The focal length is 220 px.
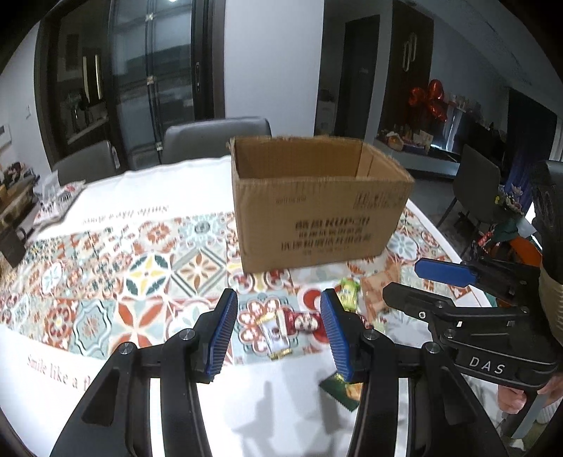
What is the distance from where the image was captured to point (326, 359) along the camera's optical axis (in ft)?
0.727

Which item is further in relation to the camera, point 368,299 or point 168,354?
point 368,299

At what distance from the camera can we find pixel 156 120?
1.149 m

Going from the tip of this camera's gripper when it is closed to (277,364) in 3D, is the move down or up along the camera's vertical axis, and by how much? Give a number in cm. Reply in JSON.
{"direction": "down", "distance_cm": 10.7}

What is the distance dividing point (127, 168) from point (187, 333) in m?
1.751

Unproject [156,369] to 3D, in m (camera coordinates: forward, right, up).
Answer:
(0.063, -0.048, -0.051)

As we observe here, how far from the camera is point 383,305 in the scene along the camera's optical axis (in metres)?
0.249

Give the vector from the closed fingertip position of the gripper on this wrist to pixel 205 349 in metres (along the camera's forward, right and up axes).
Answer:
(-0.057, -0.029, -0.008)

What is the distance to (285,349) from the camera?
23.1cm

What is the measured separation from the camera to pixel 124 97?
0.940 metres

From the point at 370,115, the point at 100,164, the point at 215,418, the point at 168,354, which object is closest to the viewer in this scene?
the point at 168,354

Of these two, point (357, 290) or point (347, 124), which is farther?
point (347, 124)

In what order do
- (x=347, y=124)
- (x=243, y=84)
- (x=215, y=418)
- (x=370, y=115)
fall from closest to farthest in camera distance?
(x=215, y=418) < (x=243, y=84) < (x=370, y=115) < (x=347, y=124)

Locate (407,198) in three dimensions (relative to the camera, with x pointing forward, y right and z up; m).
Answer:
(0.255, 0.175, 0.056)

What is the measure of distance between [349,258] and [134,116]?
1.600 meters

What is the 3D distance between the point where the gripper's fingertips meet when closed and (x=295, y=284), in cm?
17.5

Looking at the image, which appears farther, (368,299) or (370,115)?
(370,115)

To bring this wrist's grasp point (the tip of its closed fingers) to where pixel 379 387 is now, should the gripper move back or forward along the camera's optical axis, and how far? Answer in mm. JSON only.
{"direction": "back", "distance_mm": 79}

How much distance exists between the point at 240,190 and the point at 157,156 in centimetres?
153.1

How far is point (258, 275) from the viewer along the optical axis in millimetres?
310

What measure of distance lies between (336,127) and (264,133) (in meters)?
3.122

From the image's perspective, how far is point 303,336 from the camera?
24.4cm

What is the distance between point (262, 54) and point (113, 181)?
1075 millimetres

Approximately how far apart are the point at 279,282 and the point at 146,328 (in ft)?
0.659

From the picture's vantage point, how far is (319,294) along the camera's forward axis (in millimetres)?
289

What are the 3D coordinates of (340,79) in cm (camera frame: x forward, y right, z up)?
(263.0, 97.2, 251.8)

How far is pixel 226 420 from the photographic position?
0.536ft
